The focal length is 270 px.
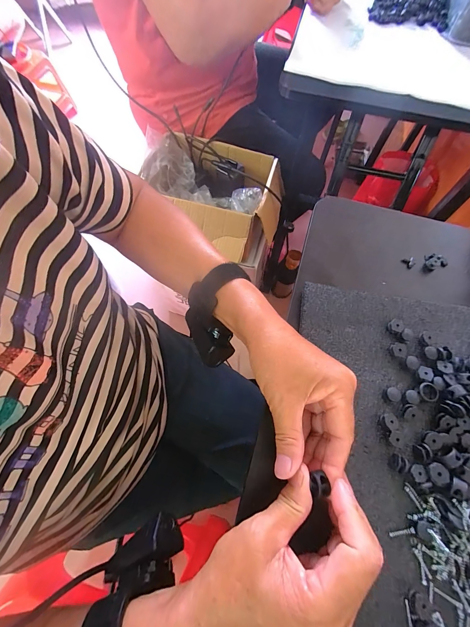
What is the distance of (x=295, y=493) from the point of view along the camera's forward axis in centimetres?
18.9

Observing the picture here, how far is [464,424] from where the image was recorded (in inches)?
9.51

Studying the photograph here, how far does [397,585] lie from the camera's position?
20.5 cm

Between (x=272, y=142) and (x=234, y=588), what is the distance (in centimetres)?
86.6

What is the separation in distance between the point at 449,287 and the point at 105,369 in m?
0.40

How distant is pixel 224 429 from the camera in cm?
38.9

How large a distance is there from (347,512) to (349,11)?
878 mm

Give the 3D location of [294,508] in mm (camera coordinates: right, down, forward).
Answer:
(40, 132, 184)

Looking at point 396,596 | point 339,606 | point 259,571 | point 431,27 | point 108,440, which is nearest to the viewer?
point 339,606

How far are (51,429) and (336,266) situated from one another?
1.108 ft

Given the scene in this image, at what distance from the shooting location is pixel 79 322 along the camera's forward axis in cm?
23.9

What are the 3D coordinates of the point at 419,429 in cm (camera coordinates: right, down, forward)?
(16.9, 10.6, 24.9)

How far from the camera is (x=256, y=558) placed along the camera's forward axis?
0.17m

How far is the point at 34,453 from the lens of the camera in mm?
212

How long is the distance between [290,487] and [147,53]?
0.81 m

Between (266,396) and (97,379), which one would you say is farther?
(97,379)

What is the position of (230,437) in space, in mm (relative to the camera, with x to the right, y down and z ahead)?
(-7, 177, 388)

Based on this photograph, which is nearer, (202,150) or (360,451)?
(360,451)

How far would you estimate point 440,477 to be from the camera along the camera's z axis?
0.729ft

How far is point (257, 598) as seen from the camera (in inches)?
6.14

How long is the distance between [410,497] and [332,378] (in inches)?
5.12

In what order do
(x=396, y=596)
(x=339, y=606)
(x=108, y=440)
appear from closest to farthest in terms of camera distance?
1. (x=339, y=606)
2. (x=396, y=596)
3. (x=108, y=440)
